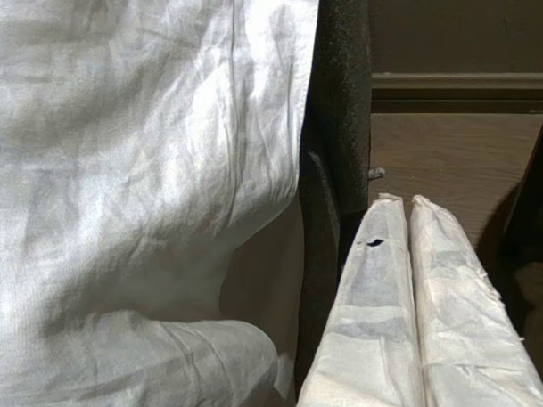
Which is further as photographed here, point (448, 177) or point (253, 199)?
point (448, 177)

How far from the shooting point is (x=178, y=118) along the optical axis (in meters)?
0.219

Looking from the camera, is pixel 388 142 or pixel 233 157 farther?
pixel 388 142

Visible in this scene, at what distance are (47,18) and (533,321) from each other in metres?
0.795

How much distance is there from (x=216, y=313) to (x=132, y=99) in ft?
0.329

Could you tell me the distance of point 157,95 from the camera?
215mm

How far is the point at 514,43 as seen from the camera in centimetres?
85.1

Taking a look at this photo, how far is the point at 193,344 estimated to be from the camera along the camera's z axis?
0.218 m

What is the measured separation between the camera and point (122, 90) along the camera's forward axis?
0.203 meters

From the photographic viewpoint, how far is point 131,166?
0.199 meters

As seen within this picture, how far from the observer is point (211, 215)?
0.220 metres

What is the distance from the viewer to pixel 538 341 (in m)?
0.777

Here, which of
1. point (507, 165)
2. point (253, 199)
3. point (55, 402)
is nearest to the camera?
point (55, 402)

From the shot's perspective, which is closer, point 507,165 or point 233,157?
point 233,157

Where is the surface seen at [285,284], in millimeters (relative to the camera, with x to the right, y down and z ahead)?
(13, 61, 434)

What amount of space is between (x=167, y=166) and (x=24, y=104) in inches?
1.93

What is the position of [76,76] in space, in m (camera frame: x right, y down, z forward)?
(-0.058, -0.039, 0.189)

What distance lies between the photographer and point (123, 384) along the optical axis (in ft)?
0.594

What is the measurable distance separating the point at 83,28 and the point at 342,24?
11.86 inches

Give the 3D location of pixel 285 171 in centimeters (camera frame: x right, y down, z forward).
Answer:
(0.8, -1.4, 25.6)

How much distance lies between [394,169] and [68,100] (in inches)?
32.72

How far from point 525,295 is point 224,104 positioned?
729 millimetres

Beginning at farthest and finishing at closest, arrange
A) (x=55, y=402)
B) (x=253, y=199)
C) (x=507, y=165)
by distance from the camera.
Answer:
(x=507, y=165), (x=253, y=199), (x=55, y=402)
